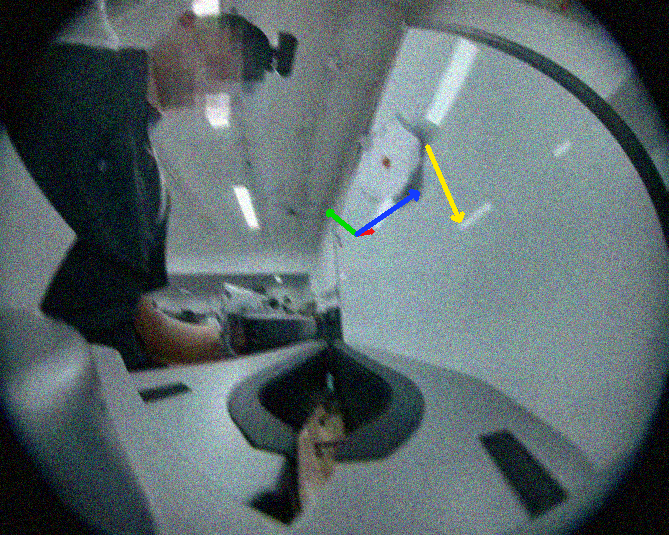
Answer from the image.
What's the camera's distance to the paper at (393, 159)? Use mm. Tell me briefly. That's 344 millimeters.
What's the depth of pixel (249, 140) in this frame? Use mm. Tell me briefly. Approximately 1669 millimeters.
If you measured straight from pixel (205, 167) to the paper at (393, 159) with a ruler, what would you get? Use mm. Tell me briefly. Just about 3136 millimeters.
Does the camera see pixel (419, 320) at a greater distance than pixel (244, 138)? no
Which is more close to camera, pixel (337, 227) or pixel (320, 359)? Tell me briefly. Pixel (320, 359) is the nearer one.
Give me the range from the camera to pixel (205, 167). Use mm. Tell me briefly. Estimated at 1949 millimeters.
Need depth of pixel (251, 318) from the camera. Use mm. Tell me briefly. Approximately 180 millimeters.
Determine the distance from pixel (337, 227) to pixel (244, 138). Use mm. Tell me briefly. 2072 millimeters or so.
